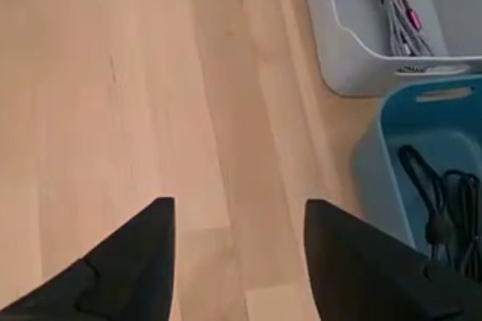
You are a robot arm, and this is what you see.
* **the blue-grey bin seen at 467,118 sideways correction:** 0.205 m right.
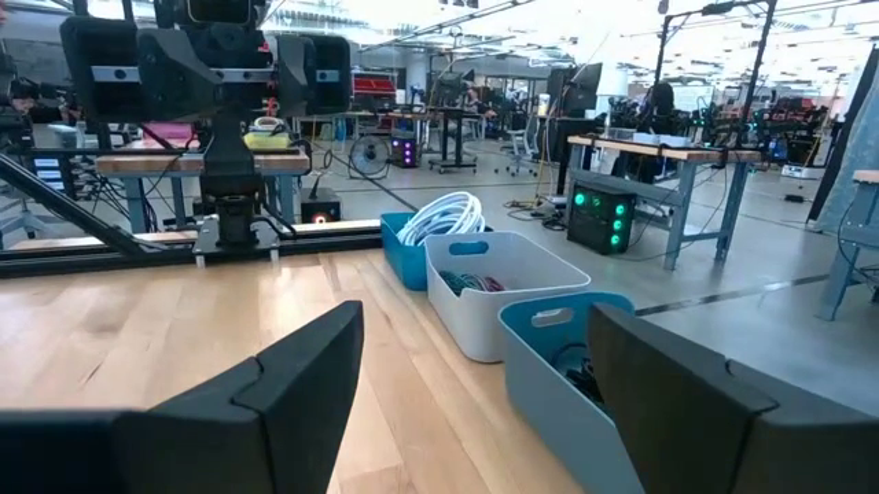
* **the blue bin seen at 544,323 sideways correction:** 0.089 m right.
